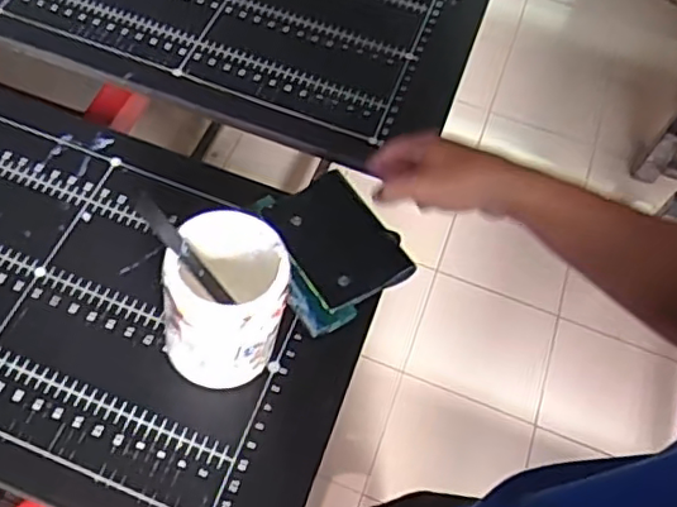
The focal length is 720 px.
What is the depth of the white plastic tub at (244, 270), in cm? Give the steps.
Endpoints: (225, 210), (225, 389)
True size: about 15.6 cm
Size in pixels = 389 - 210 = 179 px
Depth = focal length * true size / size in pixels = 720 * 15.6 / 179 = 62.7 cm
